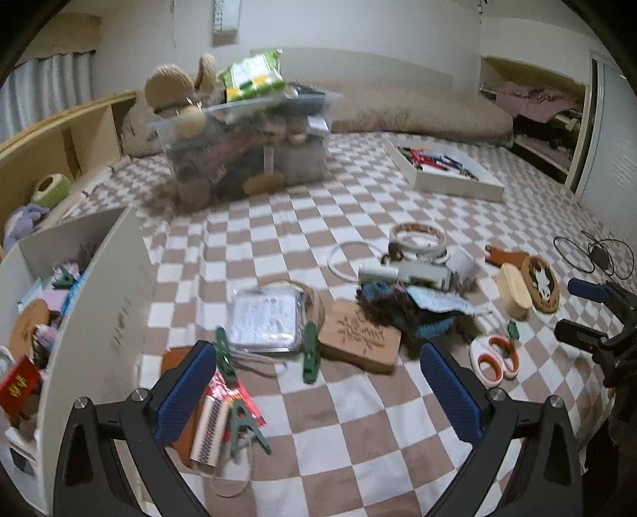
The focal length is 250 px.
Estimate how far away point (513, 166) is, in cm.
75.9
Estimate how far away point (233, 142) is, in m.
0.38
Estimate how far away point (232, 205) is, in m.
0.45
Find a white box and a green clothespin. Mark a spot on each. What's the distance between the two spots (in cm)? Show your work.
White box: pixel (452, 183), depth ≈ 47.2 cm
Green clothespin: pixel (310, 336), depth ≈ 21.2 cm
Gap in the image plane ≈ 41.0 cm
Depth gap = 47.2 - 21.2 = 26.0 cm
Distance = √(gap in the image plane² + depth gap²) = √(41.0² + 26.0²) = 48.5 cm
